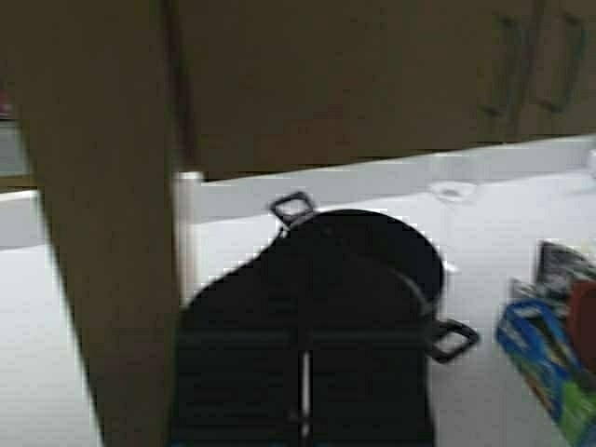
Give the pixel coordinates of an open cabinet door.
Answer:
(103, 234)

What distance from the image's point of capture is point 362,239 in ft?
2.778

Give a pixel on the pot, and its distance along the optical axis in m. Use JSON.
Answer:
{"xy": [391, 248], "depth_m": 0.839}
